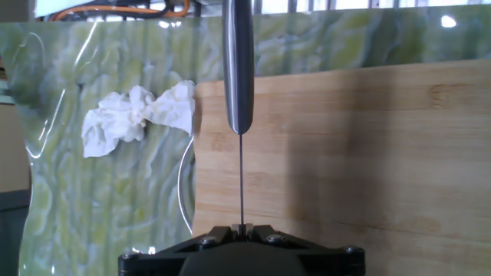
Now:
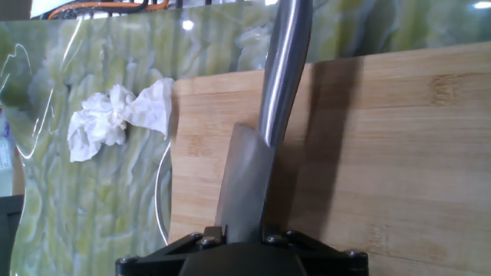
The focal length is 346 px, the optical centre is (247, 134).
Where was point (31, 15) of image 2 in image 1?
[36, 15]
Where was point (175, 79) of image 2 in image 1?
[195, 81]
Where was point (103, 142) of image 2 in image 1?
[121, 139]
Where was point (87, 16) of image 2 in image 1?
[99, 19]
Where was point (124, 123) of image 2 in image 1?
[144, 121]
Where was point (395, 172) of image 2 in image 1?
[399, 162]
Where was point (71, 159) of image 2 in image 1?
[85, 155]
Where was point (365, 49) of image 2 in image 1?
[371, 61]
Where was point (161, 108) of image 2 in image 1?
[185, 108]
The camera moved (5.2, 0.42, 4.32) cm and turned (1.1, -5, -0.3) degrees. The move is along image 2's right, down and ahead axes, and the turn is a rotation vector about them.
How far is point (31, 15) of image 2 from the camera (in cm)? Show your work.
In image 1: (36, 15)
Lens distortion: small
Corrected for the turn = (36, 15) rotated by (-1.1, 5, 0.3) degrees = (77, 27)
Parallax in x = 77 - 31 = 46 px
Pixels from centre = 77 - 247 = -170 px
Depth = (focal length * move right - pixels from centre * move ahead) / parallax = (346 * 5.2 - (-170) * 4.32) / 46 = (1799.2 - (-734.4)) / 46 = 2533.6 / 46 = 55.1 cm
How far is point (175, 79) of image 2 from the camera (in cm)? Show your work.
In image 1: (195, 81)
Lens distortion: small
Corrected for the turn = (195, 81) rotated by (-1.1, 5, 0.3) degrees = (226, 88)
Parallax in x = 226 - 175 = 51 px
Pixels from centre = 226 - 247 = -21 px
Depth = (focal length * move right - pixels from centre * move ahead) / parallax = (346 * 5.2 - (-21) * 4.32) / 51 = (1799.2 - (-90.72)) / 51 = 1889.92 / 51 = 37.1 cm
